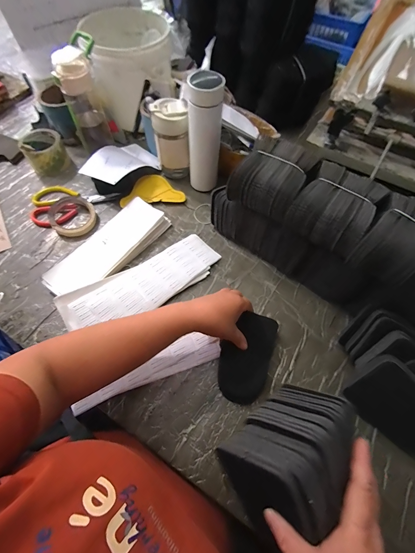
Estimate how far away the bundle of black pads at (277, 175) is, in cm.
46.5
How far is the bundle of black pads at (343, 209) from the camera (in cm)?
42.6
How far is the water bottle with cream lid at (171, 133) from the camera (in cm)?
59.6
